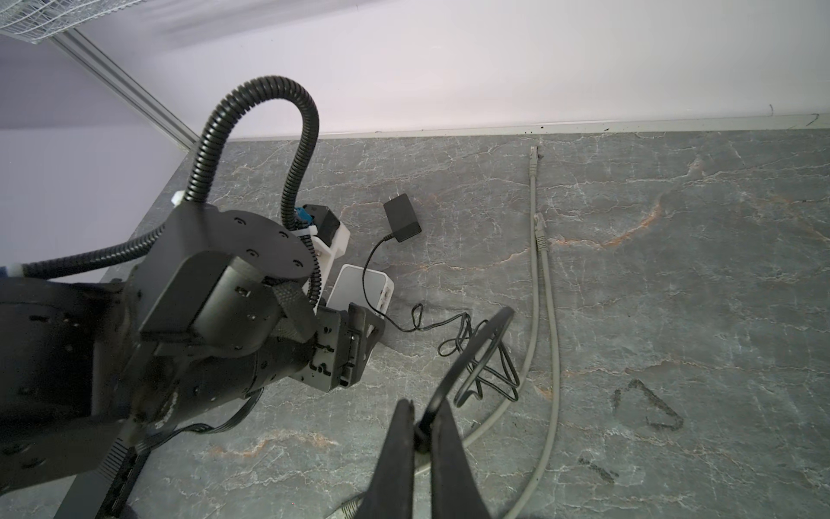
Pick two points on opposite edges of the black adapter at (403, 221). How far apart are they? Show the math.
Real size ≈ 5.5 cm
Opposite edges: (394, 198), (409, 237)
Apparent size = sqrt((409 - 394)^2 + (237 - 198)^2) = 42 px
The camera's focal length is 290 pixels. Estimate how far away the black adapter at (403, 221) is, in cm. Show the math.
Depth = focal length * real size / apparent size = 290 * 5.5 / 42 = 38.0 cm
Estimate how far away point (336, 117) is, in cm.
52.4
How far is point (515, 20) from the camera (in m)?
0.33
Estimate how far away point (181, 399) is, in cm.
15.9
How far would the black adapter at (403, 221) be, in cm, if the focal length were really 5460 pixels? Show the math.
Depth = focal length * real size / apparent size = 5460 * 5.5 / 42 = 715.0 cm
